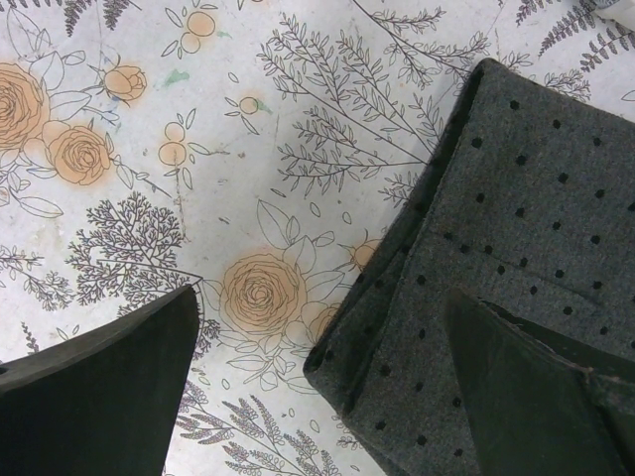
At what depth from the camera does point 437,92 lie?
202 mm

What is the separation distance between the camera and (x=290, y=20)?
19.9cm

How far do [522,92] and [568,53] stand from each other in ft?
0.166

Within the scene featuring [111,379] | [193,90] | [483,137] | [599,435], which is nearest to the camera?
[599,435]

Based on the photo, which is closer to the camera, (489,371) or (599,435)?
(599,435)

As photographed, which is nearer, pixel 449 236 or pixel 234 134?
pixel 449 236

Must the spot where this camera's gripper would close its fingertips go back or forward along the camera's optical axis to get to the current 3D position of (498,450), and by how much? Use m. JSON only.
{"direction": "back", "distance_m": 0.046}

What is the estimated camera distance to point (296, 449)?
0.206 meters

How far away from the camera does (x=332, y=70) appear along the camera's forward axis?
200 mm

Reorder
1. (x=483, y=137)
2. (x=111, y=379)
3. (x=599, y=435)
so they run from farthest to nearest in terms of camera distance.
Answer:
(x=483, y=137), (x=111, y=379), (x=599, y=435)

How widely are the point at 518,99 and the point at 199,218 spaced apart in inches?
5.84

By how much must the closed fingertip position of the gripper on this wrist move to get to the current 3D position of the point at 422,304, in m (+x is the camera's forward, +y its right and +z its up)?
(0.028, 0.042, -0.008)

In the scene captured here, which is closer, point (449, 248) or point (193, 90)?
point (449, 248)

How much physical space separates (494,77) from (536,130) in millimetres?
28

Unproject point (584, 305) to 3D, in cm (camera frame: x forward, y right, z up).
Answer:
(19.3, 12.2, -3.1)

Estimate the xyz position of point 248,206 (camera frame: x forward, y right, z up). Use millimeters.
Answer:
(202, -32, 15)

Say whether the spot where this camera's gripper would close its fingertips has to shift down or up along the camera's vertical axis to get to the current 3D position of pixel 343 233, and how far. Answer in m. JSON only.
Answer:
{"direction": "up", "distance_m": 0.022}

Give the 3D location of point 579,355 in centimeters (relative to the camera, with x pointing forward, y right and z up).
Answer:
(8.3, 5.2, -2.3)

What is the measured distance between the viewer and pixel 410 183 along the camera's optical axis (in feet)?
0.666

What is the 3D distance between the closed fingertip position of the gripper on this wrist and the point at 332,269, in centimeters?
5.5

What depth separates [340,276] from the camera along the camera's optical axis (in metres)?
0.204

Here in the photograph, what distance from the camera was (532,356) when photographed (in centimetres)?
8.5

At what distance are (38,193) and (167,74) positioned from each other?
0.082m

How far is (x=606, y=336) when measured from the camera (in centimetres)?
19.7

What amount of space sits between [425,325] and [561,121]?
10.3 centimetres

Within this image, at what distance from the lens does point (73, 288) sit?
20.1 cm

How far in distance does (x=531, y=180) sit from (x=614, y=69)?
81 millimetres
